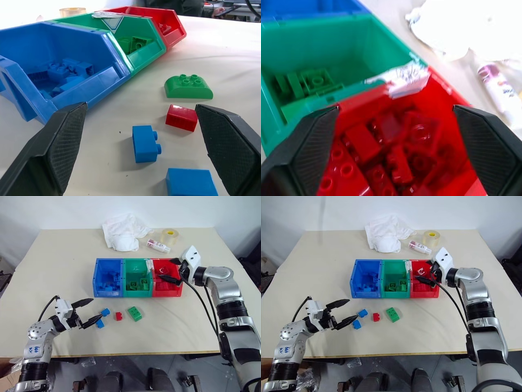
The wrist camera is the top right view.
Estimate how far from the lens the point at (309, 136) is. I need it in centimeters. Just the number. 6.2
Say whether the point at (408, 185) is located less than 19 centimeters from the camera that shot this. Yes.
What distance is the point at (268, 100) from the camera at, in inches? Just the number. 5.4
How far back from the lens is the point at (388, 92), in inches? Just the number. 5.9
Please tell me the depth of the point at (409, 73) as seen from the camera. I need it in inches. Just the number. 6.7
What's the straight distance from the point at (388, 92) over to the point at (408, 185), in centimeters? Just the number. 8.7
